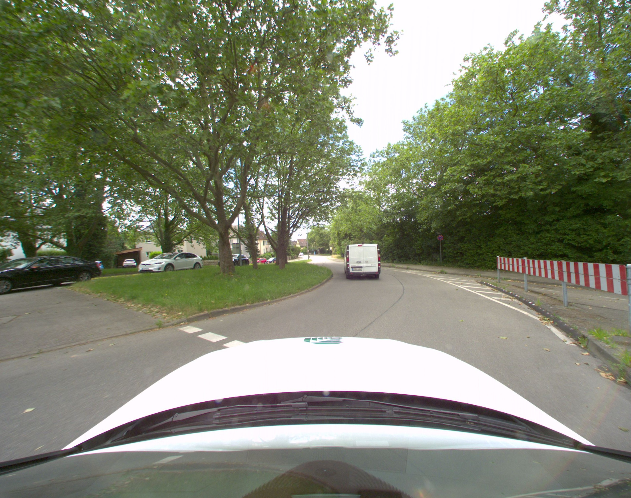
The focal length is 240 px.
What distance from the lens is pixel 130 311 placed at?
5625mm

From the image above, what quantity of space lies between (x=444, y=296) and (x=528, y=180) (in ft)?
34.1

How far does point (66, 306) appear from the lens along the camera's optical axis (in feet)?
19.9

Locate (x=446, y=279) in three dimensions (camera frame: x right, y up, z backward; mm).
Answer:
(6408, -1609, -11954)

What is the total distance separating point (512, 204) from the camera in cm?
1376

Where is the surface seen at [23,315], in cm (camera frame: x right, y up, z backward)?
(-651, -147, -519)

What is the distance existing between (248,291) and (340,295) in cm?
306

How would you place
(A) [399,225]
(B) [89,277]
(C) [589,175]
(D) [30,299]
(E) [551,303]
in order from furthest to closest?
(A) [399,225]
(B) [89,277]
(C) [589,175]
(D) [30,299]
(E) [551,303]

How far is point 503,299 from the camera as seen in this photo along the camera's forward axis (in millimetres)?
7000

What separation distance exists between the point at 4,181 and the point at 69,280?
9969mm

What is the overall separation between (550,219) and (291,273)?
13.9 m

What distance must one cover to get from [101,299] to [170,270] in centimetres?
790

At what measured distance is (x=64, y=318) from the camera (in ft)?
16.7

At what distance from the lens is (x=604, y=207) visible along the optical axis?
10.1 metres

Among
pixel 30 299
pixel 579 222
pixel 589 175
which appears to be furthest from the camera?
pixel 579 222

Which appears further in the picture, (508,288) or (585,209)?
(585,209)

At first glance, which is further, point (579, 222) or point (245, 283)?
point (579, 222)

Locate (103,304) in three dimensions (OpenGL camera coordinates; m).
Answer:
(-5.82, -1.51, -6.34)

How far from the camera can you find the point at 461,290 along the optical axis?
28.8 feet

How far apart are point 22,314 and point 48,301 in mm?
1769

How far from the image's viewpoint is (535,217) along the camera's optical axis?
12.4 m

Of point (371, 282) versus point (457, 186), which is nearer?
point (371, 282)

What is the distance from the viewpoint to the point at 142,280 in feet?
33.0
